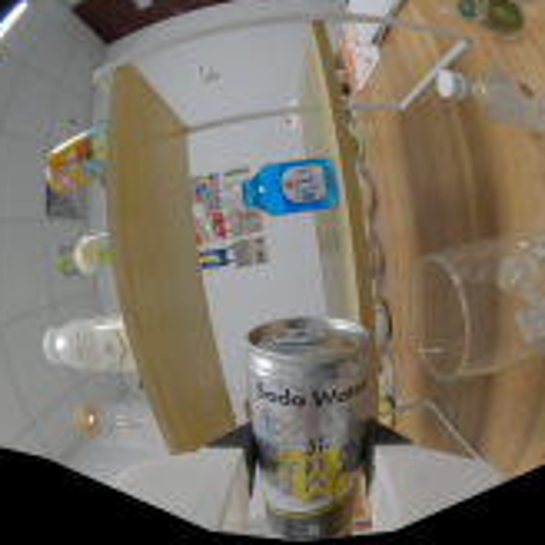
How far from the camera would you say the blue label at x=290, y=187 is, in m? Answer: 0.194 m
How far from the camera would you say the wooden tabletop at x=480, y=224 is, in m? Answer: 0.238 m
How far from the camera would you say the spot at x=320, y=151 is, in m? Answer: 0.242 m
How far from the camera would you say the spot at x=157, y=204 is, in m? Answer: 0.264 m
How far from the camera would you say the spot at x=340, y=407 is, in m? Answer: 0.089 m
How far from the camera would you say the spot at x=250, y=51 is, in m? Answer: 1.880 m
